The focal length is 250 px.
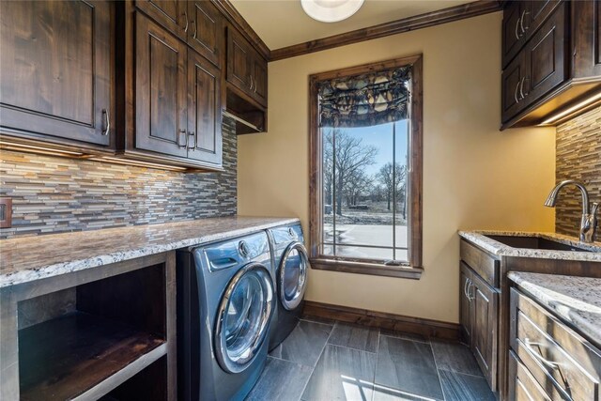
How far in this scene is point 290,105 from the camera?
103 inches

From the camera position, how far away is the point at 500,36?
6.57ft

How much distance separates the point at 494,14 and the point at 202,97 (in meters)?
2.36

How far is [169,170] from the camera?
1.99 meters

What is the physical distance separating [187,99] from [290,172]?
1.19 metres

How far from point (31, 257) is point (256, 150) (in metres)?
2.09

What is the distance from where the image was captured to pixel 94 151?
1.24 metres

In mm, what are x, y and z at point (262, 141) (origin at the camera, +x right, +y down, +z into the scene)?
(-408, -635, 2719)

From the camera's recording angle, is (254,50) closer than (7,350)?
No

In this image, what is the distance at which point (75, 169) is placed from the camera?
4.61ft

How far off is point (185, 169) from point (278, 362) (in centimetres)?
160

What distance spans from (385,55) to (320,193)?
1.38 meters

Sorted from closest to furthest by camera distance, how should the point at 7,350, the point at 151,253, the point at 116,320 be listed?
1. the point at 7,350
2. the point at 151,253
3. the point at 116,320

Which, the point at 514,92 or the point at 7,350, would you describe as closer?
the point at 7,350

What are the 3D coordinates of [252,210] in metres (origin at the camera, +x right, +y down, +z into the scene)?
(-0.53, 0.11, 2.77)

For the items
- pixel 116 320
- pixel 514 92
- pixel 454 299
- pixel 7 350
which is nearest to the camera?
pixel 7 350

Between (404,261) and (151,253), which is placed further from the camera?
(404,261)

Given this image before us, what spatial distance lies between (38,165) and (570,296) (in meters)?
2.36

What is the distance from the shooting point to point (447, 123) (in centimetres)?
212

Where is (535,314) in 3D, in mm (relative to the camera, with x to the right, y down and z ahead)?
(978, 472, 1054)

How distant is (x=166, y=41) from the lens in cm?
152

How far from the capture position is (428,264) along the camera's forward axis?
218cm

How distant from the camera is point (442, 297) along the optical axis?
2146 millimetres
